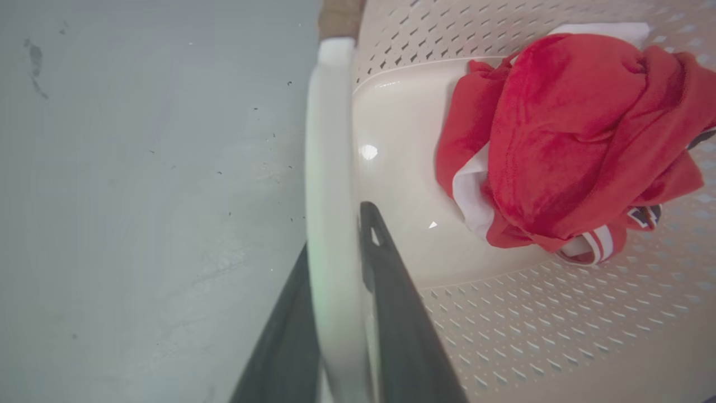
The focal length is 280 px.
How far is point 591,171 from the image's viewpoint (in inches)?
8.08

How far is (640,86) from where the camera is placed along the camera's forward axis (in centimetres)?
17.0

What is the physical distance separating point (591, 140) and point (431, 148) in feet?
0.390

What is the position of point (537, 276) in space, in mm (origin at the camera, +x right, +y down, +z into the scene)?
(183, 85, 276)

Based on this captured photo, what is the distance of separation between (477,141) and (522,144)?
0.110 feet

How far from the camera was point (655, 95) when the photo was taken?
0.166 meters

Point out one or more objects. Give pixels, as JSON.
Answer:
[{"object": "handle", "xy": [330, 167]}]

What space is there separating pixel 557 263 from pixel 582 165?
130 mm

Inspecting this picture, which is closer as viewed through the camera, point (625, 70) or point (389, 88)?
point (625, 70)

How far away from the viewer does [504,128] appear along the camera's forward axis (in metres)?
0.214

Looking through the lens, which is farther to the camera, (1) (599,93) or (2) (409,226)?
(2) (409,226)

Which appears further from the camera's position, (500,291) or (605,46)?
(500,291)

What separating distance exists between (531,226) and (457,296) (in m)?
0.097

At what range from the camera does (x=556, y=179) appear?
21.4cm

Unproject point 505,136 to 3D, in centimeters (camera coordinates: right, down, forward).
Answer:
(11.6, -4.5, 21.5)

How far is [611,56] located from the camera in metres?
0.173

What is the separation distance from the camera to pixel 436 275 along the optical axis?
283 mm

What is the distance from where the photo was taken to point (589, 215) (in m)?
0.201
